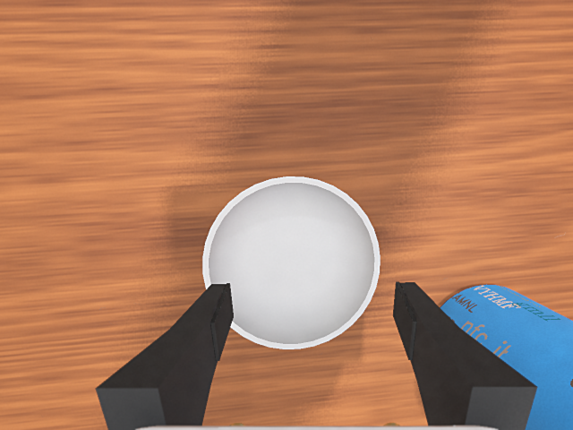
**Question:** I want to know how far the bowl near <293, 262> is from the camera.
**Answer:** 19.9cm.

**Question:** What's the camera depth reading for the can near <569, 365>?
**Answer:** 12.6cm.

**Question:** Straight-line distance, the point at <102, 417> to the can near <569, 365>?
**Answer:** 24.0cm.

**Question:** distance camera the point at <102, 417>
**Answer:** 21.2cm.

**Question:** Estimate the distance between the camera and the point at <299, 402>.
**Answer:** 21.5cm.

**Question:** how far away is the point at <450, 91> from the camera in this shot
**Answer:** 19.3cm.

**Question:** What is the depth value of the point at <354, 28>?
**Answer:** 18.7cm.

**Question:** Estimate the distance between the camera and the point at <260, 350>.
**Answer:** 20.9cm.

